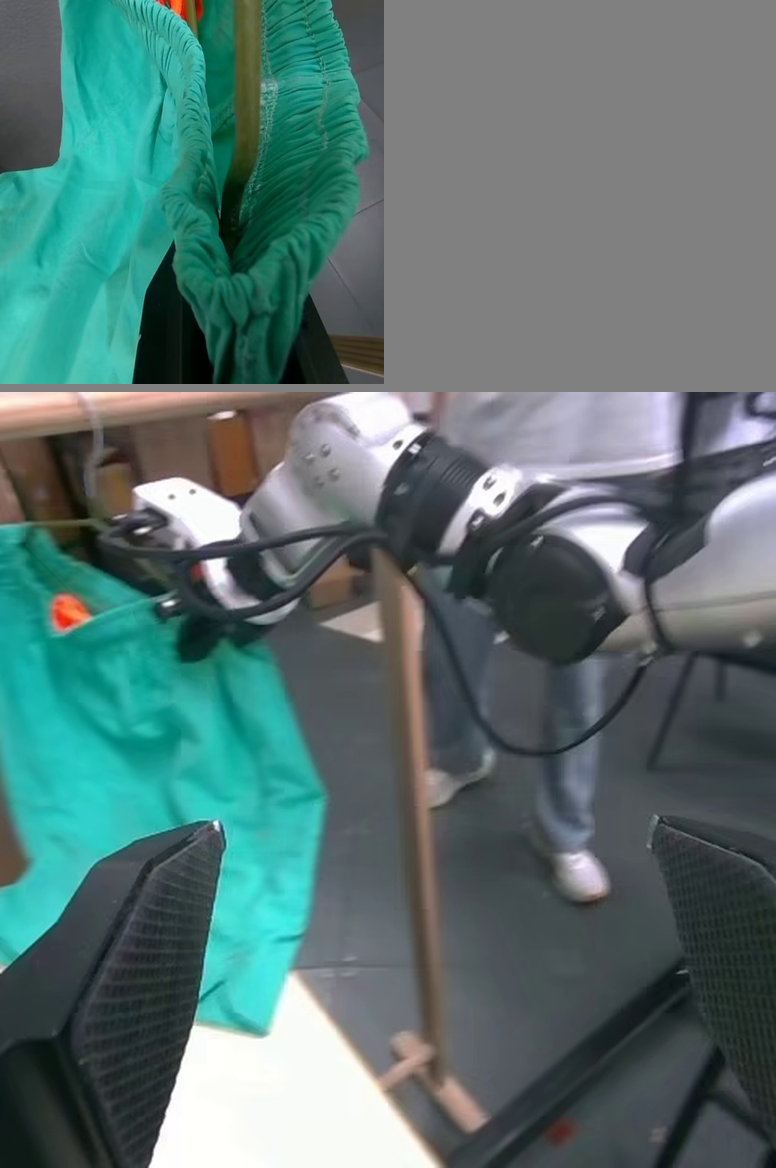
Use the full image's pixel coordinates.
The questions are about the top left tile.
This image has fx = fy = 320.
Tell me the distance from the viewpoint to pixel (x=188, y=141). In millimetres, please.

Roughly 74 millimetres.

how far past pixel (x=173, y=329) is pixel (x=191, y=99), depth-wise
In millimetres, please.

About 22 millimetres further away.

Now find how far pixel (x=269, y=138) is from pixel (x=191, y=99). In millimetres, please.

Best guess: 26 millimetres.

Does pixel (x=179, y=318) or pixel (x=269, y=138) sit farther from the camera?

Pixel (x=269, y=138) is deeper.

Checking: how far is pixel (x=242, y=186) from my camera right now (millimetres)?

Approximately 85 millimetres.

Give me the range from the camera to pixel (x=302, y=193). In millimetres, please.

The depth is 74 millimetres.

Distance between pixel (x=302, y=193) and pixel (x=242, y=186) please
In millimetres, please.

16 millimetres or so.

